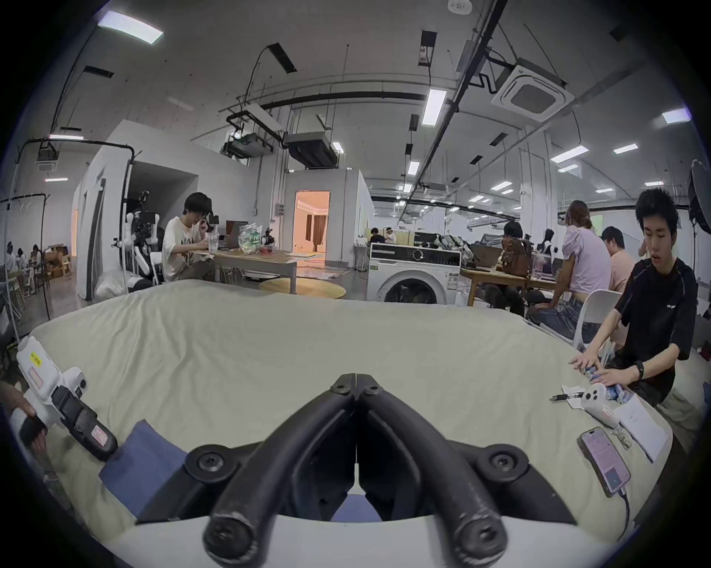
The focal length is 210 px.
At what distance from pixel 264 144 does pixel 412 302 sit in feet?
19.343

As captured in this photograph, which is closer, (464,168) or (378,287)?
(378,287)

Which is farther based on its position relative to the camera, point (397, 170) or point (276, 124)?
point (397, 170)

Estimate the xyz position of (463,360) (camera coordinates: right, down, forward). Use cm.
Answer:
(27.8, 19.7, 47.3)

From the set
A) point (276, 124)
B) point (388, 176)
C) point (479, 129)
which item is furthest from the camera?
point (388, 176)

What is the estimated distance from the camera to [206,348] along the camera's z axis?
42.0 centimetres

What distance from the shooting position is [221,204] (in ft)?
14.446

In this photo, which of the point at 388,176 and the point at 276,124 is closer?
the point at 276,124

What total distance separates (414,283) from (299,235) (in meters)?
5.904

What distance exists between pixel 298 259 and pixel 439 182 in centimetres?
798.2

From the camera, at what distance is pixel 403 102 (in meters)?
4.493

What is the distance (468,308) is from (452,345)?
51.5 cm

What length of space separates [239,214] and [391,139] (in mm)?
5888

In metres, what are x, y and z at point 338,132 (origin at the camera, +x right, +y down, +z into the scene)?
(-0.592, -5.325, 6.163)

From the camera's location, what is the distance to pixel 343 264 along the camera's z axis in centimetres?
634.5

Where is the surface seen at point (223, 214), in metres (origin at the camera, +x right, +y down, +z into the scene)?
(-3.390, -1.785, 4.527)

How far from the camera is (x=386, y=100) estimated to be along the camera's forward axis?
14.643 feet

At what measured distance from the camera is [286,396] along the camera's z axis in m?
0.323

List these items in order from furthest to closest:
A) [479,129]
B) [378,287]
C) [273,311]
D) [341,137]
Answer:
1. [341,137]
2. [479,129]
3. [378,287]
4. [273,311]

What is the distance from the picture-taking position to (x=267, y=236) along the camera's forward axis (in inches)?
141.09

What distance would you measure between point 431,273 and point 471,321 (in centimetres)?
52.8

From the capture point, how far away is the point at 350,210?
602.2 cm

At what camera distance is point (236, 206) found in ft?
16.225
